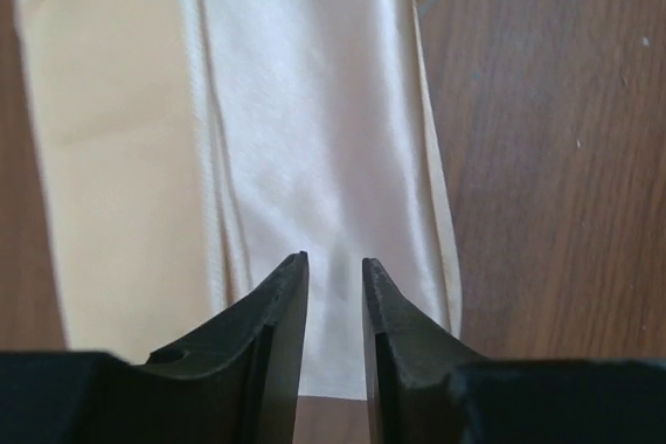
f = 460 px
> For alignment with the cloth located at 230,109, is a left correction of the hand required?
Yes.
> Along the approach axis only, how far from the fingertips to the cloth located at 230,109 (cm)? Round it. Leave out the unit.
8
